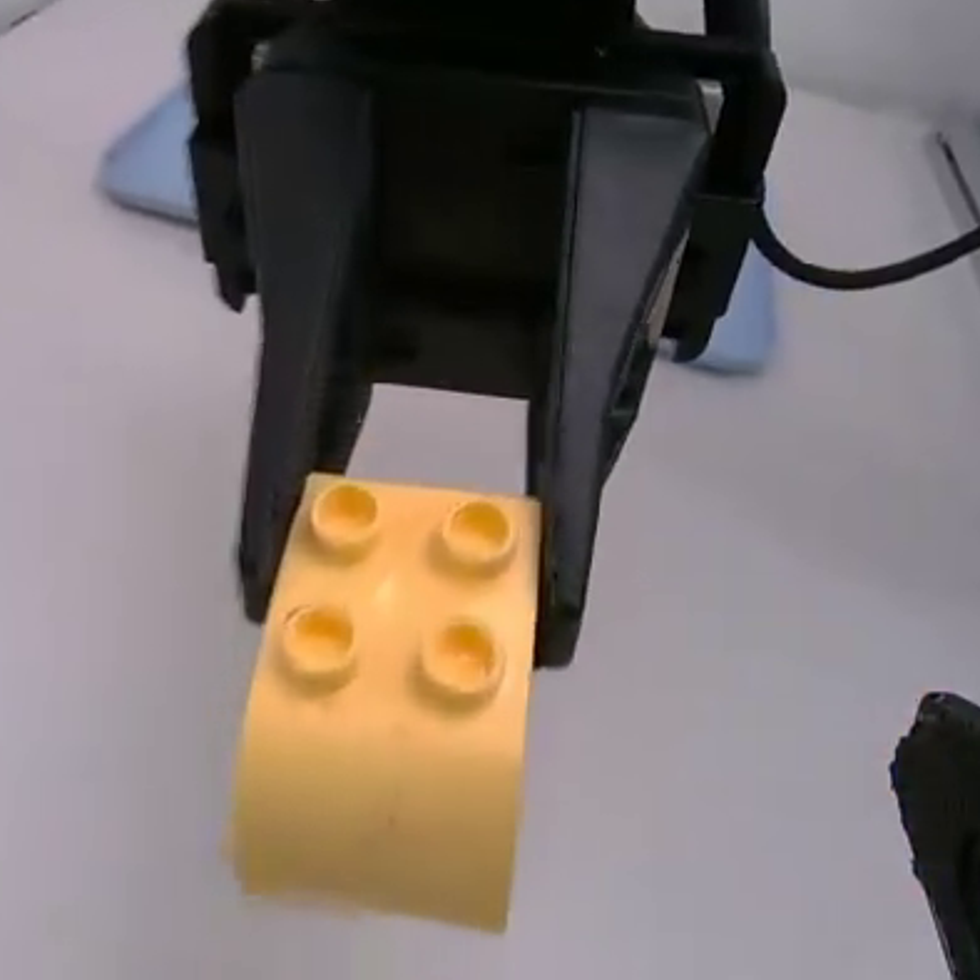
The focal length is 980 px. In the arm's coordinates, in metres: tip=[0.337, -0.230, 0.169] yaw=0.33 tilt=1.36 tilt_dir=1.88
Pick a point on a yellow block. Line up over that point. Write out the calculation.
Yellow block: at (389, 710)
Spot straight below the gripper: (416, 795)
Offset right in the picture ≈ -0.004 m
Offset up in the picture ≈ 0.008 m
Picture right, in the arm's axes = (cos(yaw), sin(yaw)) = (cos(0.33), sin(0.33)) = (0.946, 0.324)
Picture up, in the arm's axes = (-sin(yaw), cos(yaw)) = (-0.324, 0.946)
Move = offset right * picture right + offset up * picture up = -0.004 * (0.946, 0.324) + 0.008 * (-0.324, 0.946) = (-0.006, 0.006) m
Goal = tip + move = (0.337, -0.230) + (-0.006, 0.006) = (0.331, -0.224) m
Distance to move = sqrt((-0.006)^2 + 0.006^2) = 0.008 m
Lined up before moving (within 0.02 m)? 0.008 < 0.02, so yes
